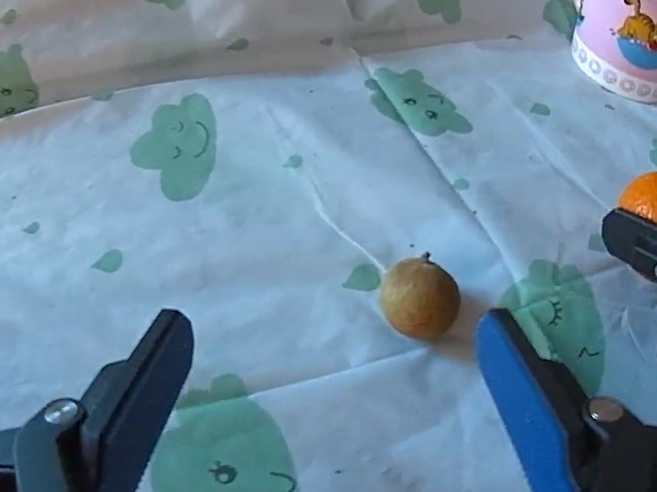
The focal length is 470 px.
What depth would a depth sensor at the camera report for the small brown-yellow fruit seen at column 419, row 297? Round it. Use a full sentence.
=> The scene depth at the small brown-yellow fruit seen at column 419, row 297 is 14 centimetres.
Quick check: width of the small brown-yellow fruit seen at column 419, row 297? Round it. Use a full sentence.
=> The estimated width of the small brown-yellow fruit seen at column 419, row 297 is 3 centimetres.
